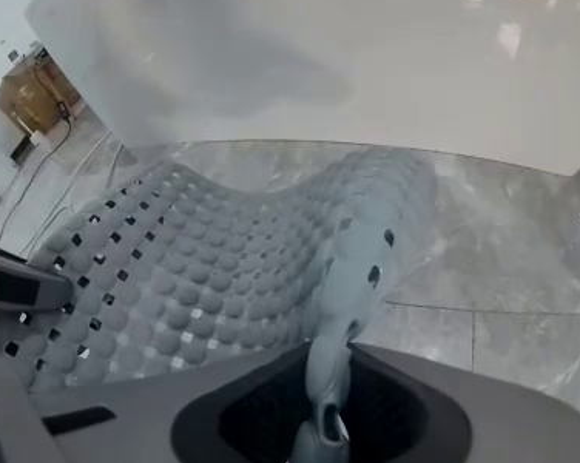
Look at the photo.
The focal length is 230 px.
**Let me know the depth of point column 517, row 76. A rough figure will do. Write numbers in words.**
Nine inches.

**Depth estimate for point column 506, row 300, please. A rough figure will do. Write numbers in words.**
Ten inches.

**I'd like the distance from the camera to point column 216, row 165. A rough figure will do. Write numbers in words.**
Twenty-two inches.

**Is point column 372, row 47 or point column 185, row 136 the nearer one?**
Point column 372, row 47.

**Determine whether point column 147, row 93 is positioned farther from the camera than point column 452, row 128. Write 1 for yes and 0 for no.**
1

**Distance from point column 147, row 93 to point column 372, row 47? A rough figure will do. Write numbers in words.**
Twenty-one inches.

**Measure how far point column 452, row 128 and point column 216, row 165 are from each other. A rough figure will do. Write numbers in words.**
Twenty-one inches.

